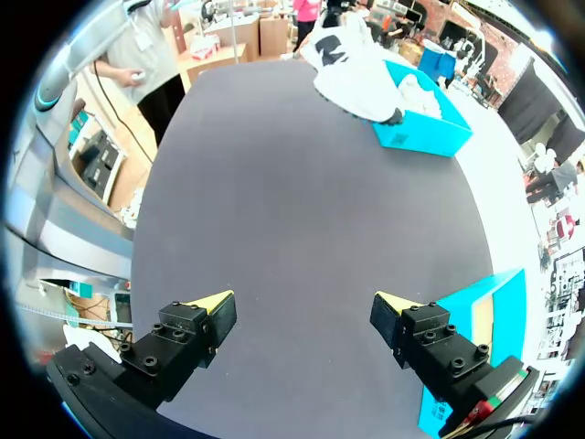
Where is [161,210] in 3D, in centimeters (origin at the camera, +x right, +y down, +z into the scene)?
(-33.6, -3.3, 35.7)

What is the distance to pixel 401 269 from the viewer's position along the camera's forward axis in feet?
1.16

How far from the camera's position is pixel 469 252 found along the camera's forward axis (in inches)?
14.88

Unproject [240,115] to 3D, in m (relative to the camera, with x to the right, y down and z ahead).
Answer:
(-0.187, -0.317, 0.472)

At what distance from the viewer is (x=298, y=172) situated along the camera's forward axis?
1.352 ft

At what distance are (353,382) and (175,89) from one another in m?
1.38

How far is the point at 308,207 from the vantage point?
385 millimetres

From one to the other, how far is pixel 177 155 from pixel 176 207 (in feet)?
0.55

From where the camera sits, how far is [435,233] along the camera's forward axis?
388mm

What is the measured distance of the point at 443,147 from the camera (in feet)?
1.47

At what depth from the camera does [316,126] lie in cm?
47.0

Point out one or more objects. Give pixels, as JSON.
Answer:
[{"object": "sneaker", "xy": [352, 59]}]

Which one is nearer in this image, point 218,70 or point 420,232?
point 420,232

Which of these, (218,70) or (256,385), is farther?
(218,70)

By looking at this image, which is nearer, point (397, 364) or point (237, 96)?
point (397, 364)

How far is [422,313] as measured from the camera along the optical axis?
0.07 metres

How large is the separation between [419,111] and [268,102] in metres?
0.49

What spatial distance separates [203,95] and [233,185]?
18.18 inches
